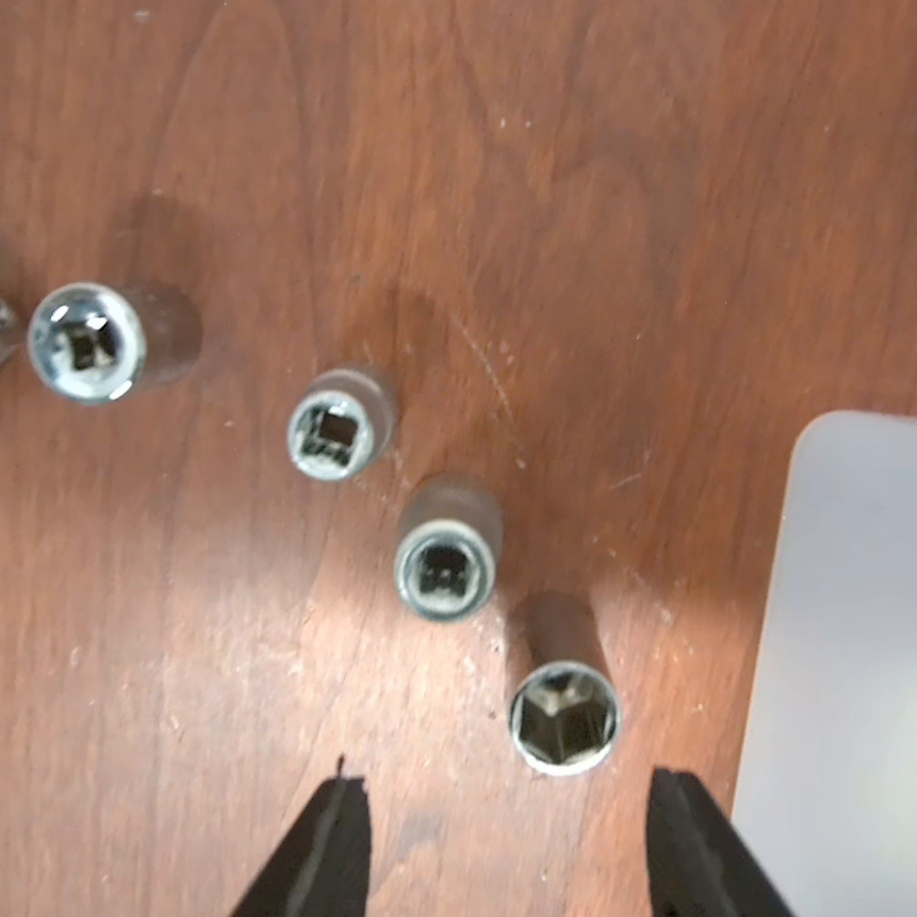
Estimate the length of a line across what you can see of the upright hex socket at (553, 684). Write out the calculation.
Physical size ≈ 1.6 cm
Edge pixels: (509, 684), (611, 684)
Size in the image = 611 − 509 = 102 px
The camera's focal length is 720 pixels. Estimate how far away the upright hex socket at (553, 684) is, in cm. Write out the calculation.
Depth = focal length × physical size / size in the image = 720 × 1.6 / 102 = 11.3 cm
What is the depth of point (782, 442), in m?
0.13
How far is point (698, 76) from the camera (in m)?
0.12
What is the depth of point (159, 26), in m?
0.11
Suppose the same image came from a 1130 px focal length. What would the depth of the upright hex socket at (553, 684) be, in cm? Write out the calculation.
Depth = focal length × physical size / size in the image = 1130 × 1.6 / 102 = 17.7 cm
